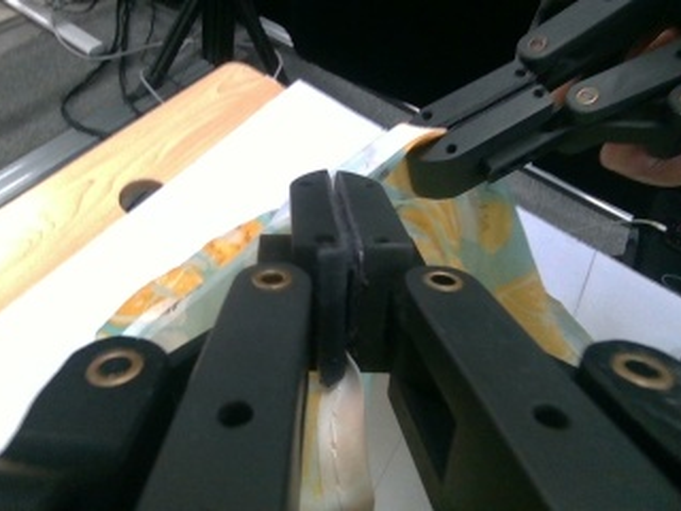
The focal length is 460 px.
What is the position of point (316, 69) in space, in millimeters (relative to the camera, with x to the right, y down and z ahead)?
(-87, -636, 1573)

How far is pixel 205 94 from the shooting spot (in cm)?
54.5

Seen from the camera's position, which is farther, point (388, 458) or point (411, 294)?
point (388, 458)

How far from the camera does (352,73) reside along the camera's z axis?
1405 mm

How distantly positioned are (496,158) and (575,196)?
1499mm

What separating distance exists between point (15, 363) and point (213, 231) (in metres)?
0.185

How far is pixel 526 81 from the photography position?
0.142 meters

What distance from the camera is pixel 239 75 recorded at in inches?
22.88

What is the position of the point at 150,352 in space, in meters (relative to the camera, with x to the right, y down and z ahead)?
(-0.027, 0.013, 0.062)

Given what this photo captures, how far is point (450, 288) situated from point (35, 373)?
0.333 m

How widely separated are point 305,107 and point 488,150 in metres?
0.444

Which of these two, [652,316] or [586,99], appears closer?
[586,99]

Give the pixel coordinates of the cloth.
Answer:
[488,228]

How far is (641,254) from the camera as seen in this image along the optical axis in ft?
2.800

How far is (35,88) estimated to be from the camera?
1.263 m

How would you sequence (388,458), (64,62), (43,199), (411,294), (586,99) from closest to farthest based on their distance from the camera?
(411,294)
(586,99)
(388,458)
(43,199)
(64,62)

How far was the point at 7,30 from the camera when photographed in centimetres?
137.2

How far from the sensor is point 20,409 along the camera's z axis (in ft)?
0.950
